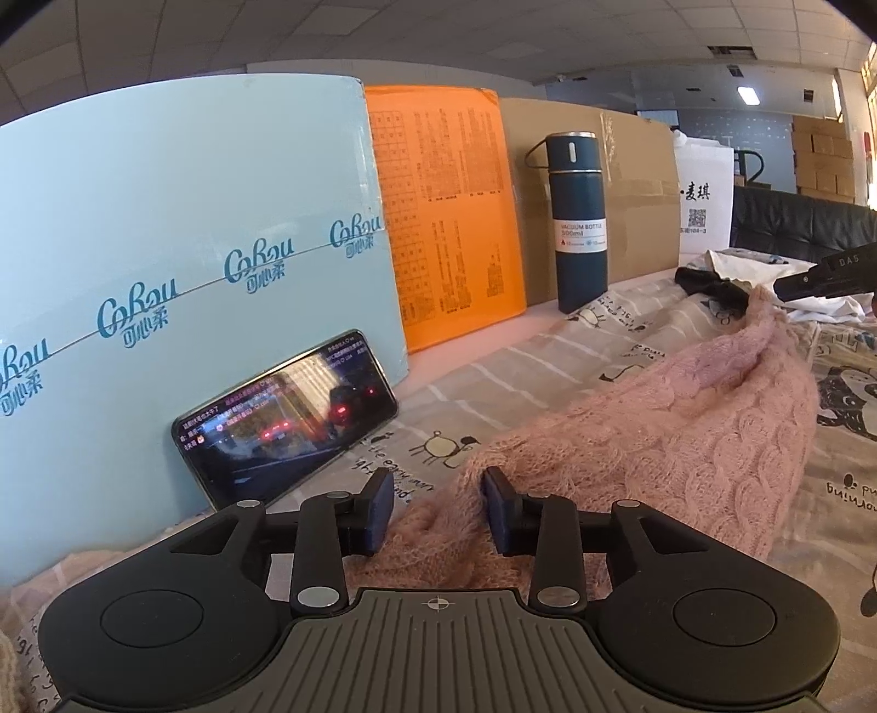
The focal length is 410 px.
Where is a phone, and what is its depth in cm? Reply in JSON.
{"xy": [285, 423], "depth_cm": 25.6}
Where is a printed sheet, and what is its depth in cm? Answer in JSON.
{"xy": [494, 379], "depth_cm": 34.4}
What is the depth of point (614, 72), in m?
4.137
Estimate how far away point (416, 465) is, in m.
0.252
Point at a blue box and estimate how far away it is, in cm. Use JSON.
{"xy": [165, 247], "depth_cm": 18.9}
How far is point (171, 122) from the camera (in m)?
0.170
